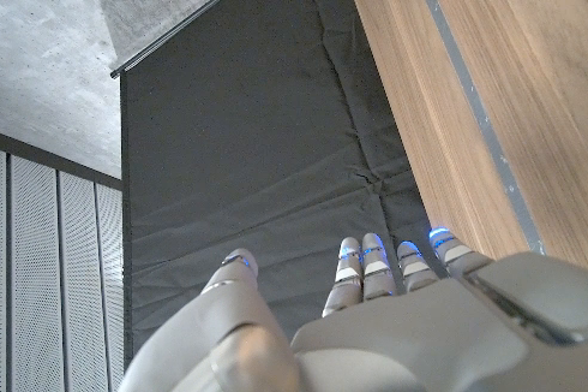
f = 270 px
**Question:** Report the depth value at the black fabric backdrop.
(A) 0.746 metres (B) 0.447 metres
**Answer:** (A)

